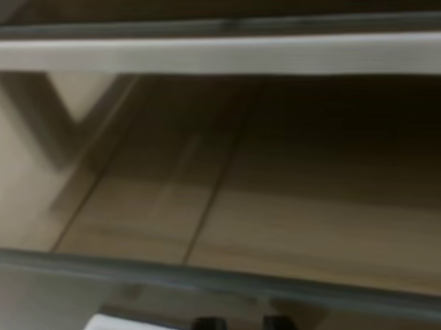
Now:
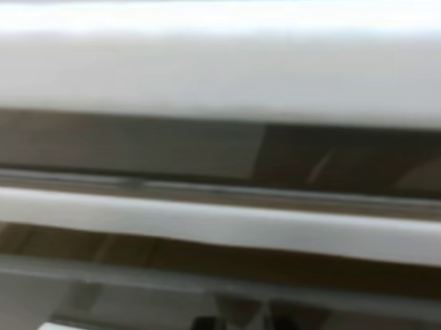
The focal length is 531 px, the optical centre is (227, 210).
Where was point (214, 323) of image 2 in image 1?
on the gripper
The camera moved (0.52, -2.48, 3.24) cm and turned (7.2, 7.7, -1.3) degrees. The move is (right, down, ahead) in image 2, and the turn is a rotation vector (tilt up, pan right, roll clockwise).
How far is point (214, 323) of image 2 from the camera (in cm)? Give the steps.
Same point in image 1: it moves with the camera, so can't triangulate
Depth by eye ≈ 11.1 cm
